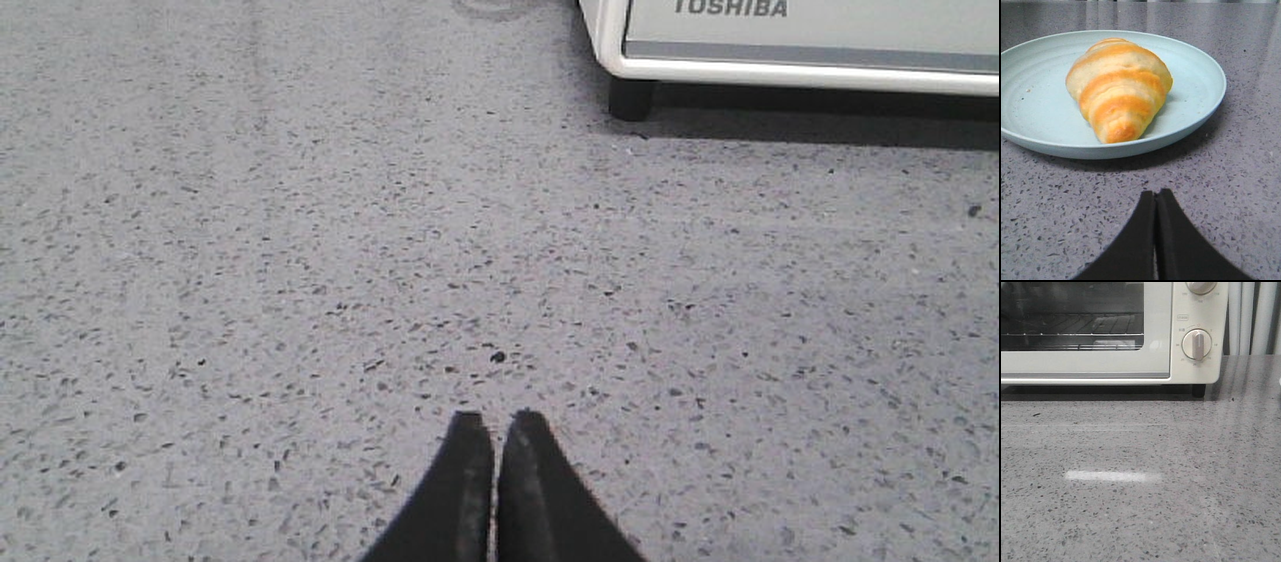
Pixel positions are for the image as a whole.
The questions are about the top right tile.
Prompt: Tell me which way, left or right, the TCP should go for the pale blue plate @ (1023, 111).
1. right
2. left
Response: 2. left

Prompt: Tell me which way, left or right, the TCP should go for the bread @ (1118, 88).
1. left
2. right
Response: 1. left

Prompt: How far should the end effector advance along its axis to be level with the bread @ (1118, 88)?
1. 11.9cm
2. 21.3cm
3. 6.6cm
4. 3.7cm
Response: 1. 11.9cm

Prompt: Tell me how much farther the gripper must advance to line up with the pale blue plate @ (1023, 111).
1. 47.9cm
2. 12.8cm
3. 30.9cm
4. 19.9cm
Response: 2. 12.8cm

